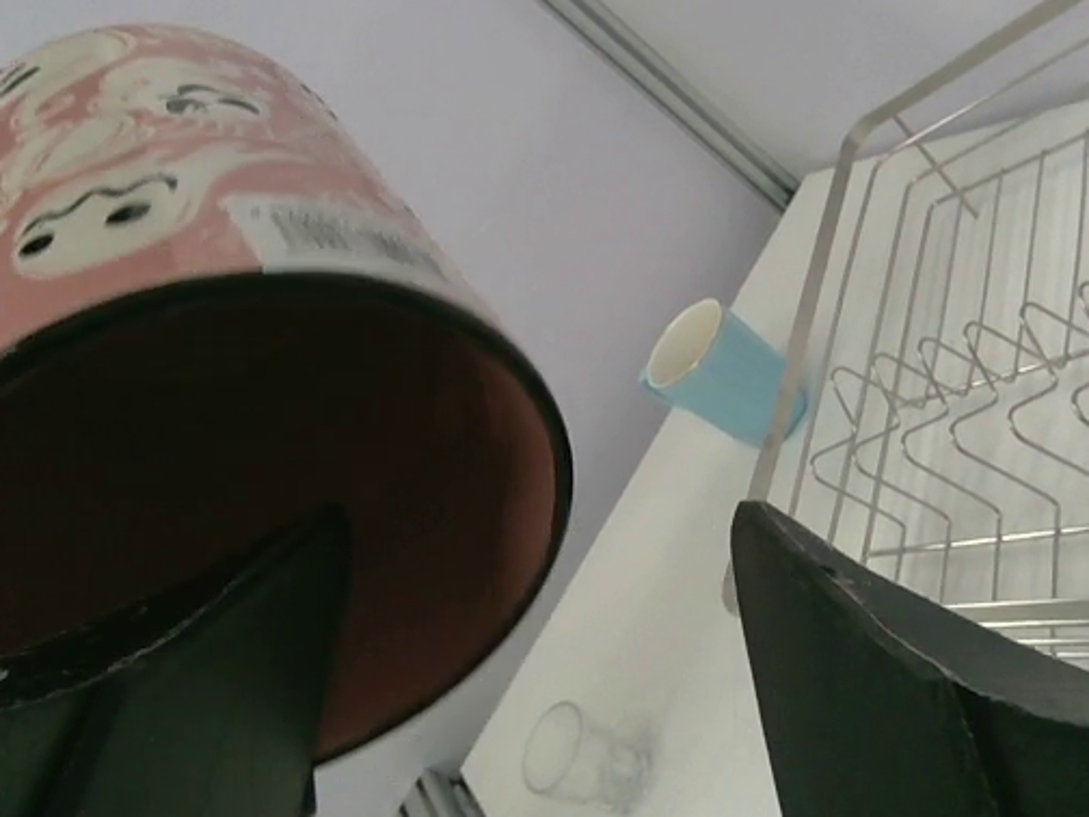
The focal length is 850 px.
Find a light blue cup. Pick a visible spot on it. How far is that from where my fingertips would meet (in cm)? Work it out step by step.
Where the fingertips would meet: at (538, 517), depth ~ 14.9 cm
Light blue cup: at (711, 368), depth ~ 63.2 cm
Forward = object depth - fingertip depth = 63.2 - 14.9 = 48.3 cm
Right of the fingertips ~ 11.7 cm
Down from the fingertips ~ -4.6 cm
Distance = sqrt(forward**2 + right**2 + down**2) = sqrt(48.3**2 + 11.7**2 + (-4.6)**2) = 49.9 cm
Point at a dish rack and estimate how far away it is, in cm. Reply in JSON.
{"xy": [1018, 351], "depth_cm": 51.4}
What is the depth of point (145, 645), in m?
0.084
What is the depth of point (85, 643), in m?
0.085
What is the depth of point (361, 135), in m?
0.792
